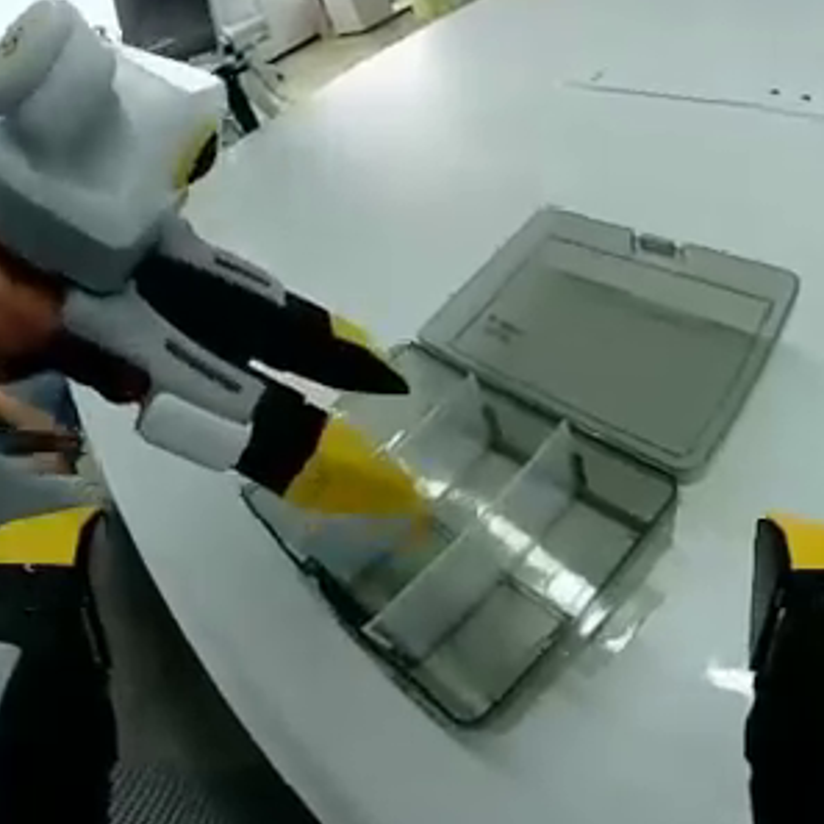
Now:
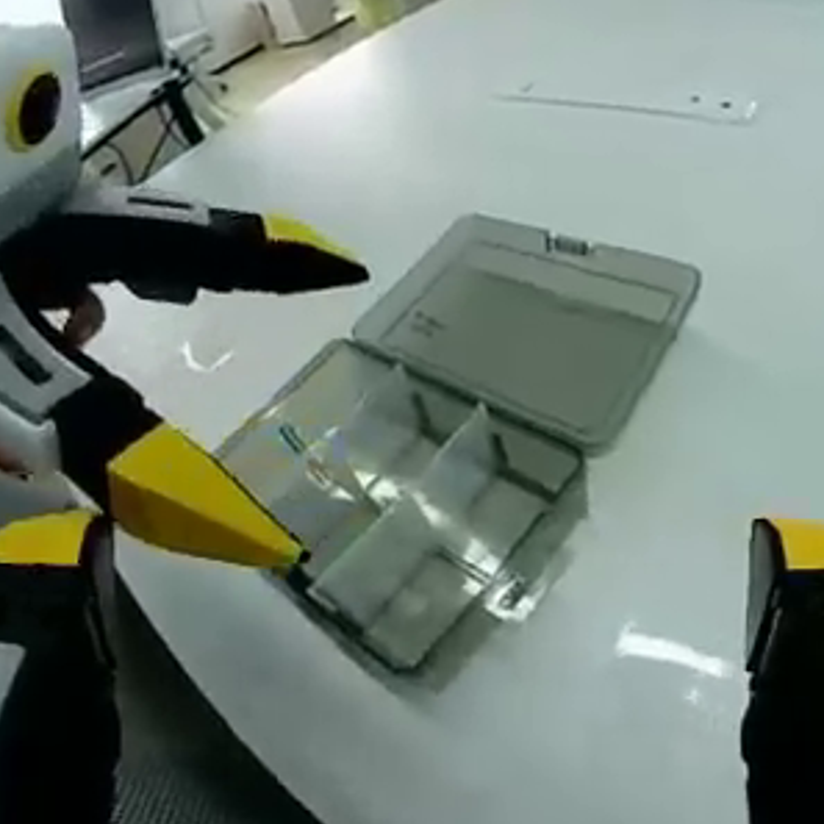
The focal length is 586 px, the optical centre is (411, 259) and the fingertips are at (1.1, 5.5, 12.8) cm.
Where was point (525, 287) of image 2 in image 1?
[608, 290]
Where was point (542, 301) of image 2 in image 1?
[627, 306]
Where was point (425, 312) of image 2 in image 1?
[500, 314]
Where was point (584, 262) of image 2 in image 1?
[671, 263]
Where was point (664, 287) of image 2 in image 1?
[758, 293]
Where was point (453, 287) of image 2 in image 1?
[530, 287]
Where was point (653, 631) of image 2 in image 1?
[736, 663]
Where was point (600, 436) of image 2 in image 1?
[692, 460]
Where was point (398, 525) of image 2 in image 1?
[465, 553]
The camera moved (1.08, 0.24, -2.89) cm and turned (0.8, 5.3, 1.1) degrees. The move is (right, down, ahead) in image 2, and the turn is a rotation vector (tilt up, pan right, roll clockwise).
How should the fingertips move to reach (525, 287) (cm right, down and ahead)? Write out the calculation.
Same point in image 1: (608, 290)
Lens distortion: too large to triangulate
Depth: about 33.4 cm
Right of the camera = (x - centre x) * depth / focal length = (525 - 411) * 33.4 / 586 = 6.5 cm
Down from the camera = (y - centre y) * depth / focal length = (287 - 259) * 33.4 / 586 = 1.6 cm
Offset = (right, down, depth) - fingertips = (6.5, 1.6, 33.4) - (1.1, 5.5, 12.8) = (5.4, -3.9, 20.6) cm
Between the fingers? no
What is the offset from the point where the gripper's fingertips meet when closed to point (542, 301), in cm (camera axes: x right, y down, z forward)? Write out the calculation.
Same point in image 1: (627, 306)
Lens distortion: too large to triangulate
Depth: about 32.2 cm
Right of the camera = (x - centre x) * depth / focal length = (542 - 411) * 32.2 / 586 = 7.2 cm
Down from the camera = (y - centre y) * depth / focal length = (301 - 259) * 32.2 / 586 = 2.3 cm
Offset = (right, down, depth) - fingertips = (7.2, 2.3, 32.2) - (1.1, 5.5, 12.8) = (6.1, -3.2, 19.4) cm
Between the fingers? no
